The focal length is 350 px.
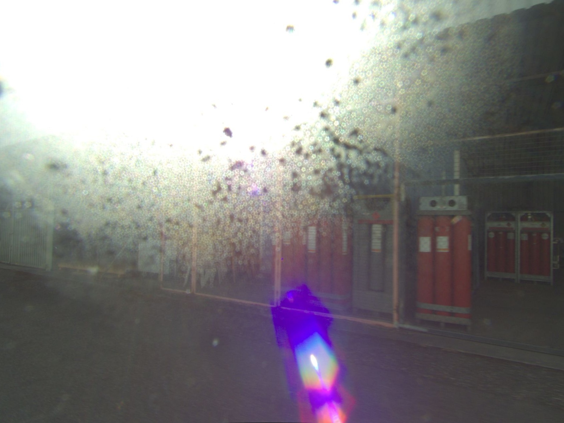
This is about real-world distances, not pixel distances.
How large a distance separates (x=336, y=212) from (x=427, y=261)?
59.0 inches

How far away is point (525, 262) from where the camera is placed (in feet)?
31.3

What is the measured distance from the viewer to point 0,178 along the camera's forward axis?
56.9ft

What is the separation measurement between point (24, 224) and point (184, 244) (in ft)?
21.5

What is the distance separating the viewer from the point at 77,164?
2063 centimetres

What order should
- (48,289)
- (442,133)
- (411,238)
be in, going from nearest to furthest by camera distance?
(411,238) → (48,289) → (442,133)

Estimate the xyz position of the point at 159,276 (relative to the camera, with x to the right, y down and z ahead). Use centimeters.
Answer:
(-267, 136, 736)

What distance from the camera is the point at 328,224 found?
5.73 metres

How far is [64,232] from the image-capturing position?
45.5 ft

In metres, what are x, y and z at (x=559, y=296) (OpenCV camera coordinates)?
(6.09, 1.81, 7.87)

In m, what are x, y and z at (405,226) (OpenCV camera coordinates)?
(1.74, 0.21, 4.97)

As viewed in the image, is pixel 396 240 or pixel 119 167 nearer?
pixel 396 240

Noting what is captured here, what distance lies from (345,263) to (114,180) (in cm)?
2135

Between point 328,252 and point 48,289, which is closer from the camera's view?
point 328,252

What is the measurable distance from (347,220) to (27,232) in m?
10.6

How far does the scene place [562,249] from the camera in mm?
12205

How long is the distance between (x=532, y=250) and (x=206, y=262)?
28.1 feet

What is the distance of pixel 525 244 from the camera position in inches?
376

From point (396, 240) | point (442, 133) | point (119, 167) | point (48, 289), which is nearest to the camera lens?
point (396, 240)

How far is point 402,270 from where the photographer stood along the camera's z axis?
5.42 metres

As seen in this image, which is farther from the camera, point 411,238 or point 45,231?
point 45,231

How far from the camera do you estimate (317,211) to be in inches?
229

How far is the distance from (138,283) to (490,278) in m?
9.92
